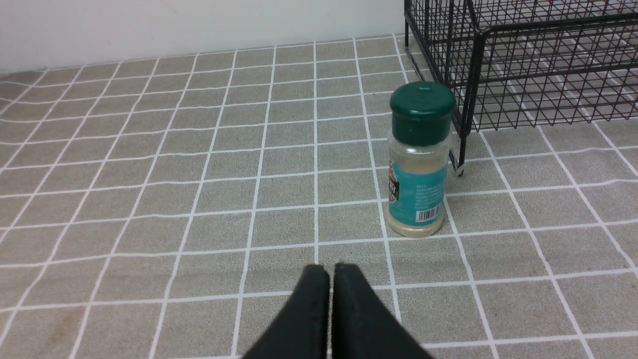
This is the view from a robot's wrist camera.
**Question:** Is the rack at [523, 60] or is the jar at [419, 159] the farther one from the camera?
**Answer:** The rack lies farther out.

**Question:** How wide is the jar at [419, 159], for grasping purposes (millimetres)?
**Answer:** Probably around 35 millimetres.

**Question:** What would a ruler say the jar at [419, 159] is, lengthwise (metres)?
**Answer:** Probably 0.106 metres.

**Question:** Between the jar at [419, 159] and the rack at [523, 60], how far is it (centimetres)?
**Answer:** The distance is about 27.3 centimetres.

